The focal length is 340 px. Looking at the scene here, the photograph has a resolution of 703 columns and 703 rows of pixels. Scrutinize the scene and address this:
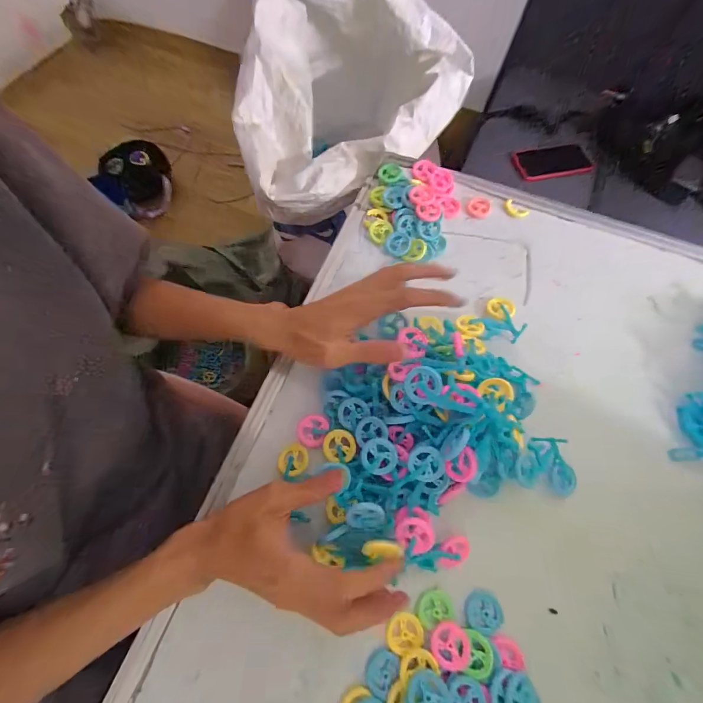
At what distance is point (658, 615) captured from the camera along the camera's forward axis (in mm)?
289

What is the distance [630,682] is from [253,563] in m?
0.313

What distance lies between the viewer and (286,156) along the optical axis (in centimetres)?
48.7

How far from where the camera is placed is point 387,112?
0.699 m

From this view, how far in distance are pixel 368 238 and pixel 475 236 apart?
0.430ft

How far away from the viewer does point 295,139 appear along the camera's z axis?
488 millimetres

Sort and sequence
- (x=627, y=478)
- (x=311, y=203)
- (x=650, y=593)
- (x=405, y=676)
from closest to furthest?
(x=405, y=676)
(x=650, y=593)
(x=627, y=478)
(x=311, y=203)

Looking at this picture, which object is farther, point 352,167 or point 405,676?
point 352,167

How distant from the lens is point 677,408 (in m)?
0.344

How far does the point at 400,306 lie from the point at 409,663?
0.282 metres

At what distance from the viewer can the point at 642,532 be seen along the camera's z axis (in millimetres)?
318

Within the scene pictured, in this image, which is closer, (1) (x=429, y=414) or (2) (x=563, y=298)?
(1) (x=429, y=414)

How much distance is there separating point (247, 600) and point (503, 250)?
446mm

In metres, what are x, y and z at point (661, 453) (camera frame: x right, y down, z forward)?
(0.306, 0.101, 0.335)

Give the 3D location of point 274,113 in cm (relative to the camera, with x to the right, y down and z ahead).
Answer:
(-10.7, -33.5, 47.8)

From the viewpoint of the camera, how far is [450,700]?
0.248 meters

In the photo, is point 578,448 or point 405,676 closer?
point 405,676

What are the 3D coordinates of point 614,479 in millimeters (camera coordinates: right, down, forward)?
(260, 127, 337)

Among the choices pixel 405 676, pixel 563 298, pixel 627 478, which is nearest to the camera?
pixel 405 676

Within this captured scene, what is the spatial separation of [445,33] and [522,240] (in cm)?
37.1

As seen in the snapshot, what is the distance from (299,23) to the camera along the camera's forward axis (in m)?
0.547

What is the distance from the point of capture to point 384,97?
66.3 centimetres

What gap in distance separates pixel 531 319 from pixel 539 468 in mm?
164
